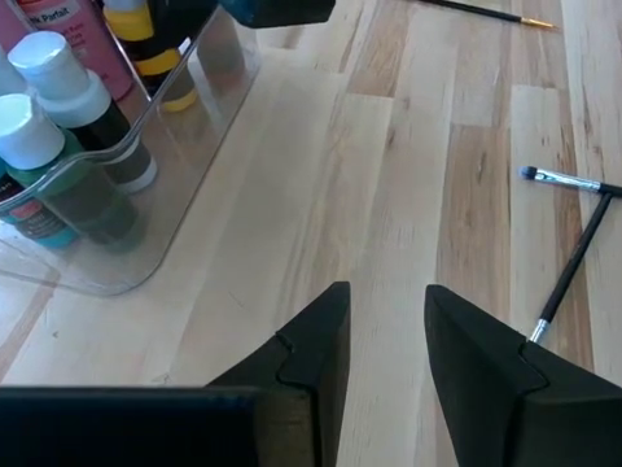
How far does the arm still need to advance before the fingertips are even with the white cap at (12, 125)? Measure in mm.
~85mm.

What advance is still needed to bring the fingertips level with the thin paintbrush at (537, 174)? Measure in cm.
~18.0cm.

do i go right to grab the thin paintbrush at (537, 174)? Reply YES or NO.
YES.

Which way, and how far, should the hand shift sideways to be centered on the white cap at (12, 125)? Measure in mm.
Left by 156mm.

